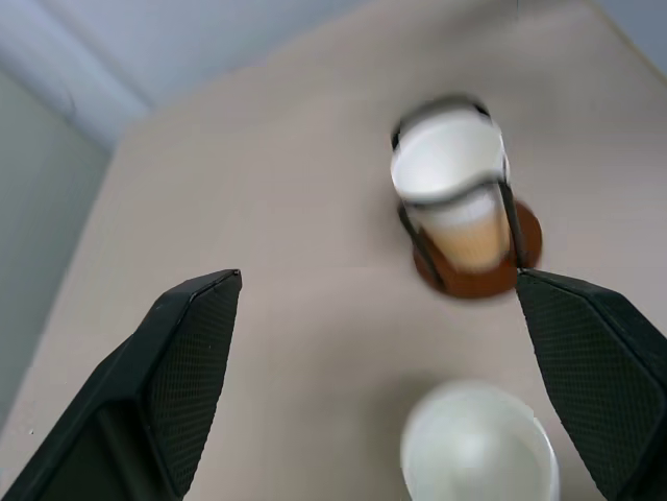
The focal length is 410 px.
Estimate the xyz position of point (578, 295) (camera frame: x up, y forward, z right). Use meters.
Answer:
(-0.008, 0.077, 0.046)

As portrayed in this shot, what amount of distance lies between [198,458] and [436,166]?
0.240 metres

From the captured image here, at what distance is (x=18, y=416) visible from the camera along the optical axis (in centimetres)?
52.3

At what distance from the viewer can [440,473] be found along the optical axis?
22.8cm

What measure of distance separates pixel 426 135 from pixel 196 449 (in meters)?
0.251

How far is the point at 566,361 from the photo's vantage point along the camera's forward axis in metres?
0.081

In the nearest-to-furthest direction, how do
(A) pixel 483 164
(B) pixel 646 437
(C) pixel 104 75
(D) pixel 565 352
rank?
(B) pixel 646 437 → (D) pixel 565 352 → (A) pixel 483 164 → (C) pixel 104 75

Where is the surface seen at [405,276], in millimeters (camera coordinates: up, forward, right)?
(-21, 363, 64)

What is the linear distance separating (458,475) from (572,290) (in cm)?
20.8

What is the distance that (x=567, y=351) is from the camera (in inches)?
3.18

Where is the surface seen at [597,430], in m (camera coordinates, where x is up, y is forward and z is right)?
(-0.032, 0.072, 0.047)

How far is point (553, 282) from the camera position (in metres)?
0.088

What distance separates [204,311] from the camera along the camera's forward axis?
7.9cm

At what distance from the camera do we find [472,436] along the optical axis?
9.81 inches

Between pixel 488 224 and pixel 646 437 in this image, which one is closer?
pixel 646 437

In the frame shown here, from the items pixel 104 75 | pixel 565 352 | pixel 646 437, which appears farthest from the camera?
pixel 104 75

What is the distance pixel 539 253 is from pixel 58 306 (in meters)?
0.649

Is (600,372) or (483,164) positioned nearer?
(600,372)

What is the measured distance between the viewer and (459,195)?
23.8cm

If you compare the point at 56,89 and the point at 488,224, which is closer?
the point at 488,224

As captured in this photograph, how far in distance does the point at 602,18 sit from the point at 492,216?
306 mm

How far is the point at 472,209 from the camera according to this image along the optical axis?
0.821ft

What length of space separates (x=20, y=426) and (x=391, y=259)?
0.514 m
